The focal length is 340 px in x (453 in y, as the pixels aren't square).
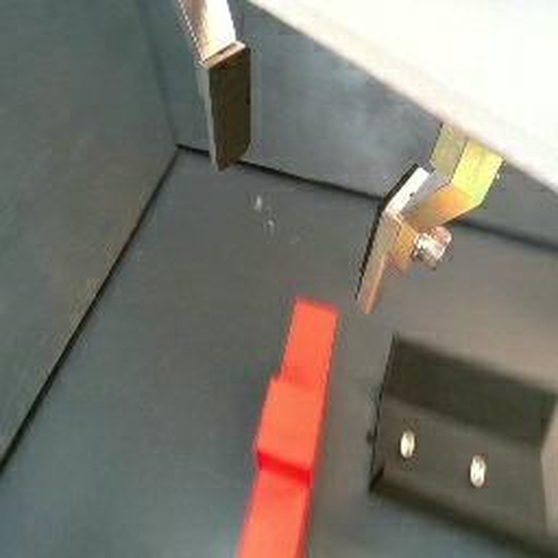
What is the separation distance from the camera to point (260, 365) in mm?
301

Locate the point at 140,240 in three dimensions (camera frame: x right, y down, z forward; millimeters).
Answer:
(-143, -33, 370)

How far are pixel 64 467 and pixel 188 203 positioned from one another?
228mm

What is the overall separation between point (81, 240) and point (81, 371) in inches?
3.71

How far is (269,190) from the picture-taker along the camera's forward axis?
0.40 metres

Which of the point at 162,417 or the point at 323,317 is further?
the point at 162,417

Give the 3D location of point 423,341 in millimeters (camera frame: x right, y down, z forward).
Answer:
(137, 41, 307)

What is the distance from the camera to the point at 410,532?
0.789 feet

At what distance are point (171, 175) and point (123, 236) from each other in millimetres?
90

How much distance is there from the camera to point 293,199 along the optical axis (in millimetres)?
391

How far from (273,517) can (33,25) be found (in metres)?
0.38

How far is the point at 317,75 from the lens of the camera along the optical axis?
14.93 inches

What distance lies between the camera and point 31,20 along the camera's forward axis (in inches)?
12.56

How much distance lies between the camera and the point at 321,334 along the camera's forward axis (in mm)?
238

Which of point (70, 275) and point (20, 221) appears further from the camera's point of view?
point (70, 275)

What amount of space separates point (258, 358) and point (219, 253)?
0.10 metres

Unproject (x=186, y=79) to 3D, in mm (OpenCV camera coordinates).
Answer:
(-105, -184, 413)

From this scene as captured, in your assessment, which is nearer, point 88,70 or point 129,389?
point 129,389

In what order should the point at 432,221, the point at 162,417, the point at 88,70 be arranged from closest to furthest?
the point at 432,221 < the point at 162,417 < the point at 88,70

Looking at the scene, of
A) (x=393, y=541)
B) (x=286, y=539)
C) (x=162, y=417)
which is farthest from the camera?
(x=162, y=417)

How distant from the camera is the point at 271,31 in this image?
0.38 meters

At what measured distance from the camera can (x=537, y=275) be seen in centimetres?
33.6

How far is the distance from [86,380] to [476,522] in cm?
30.9
